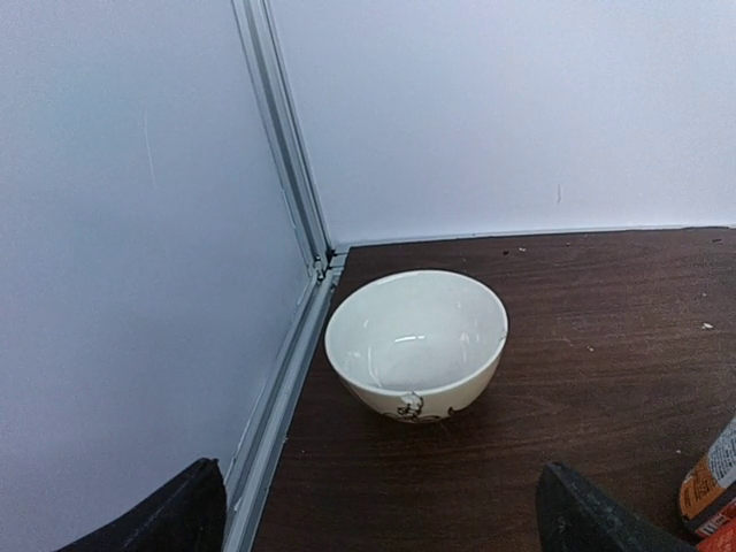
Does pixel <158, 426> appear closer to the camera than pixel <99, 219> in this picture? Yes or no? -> no
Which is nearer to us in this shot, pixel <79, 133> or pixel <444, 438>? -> pixel <79, 133>
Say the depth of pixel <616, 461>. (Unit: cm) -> 19.8 cm
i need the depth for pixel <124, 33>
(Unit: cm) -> 18.8 cm
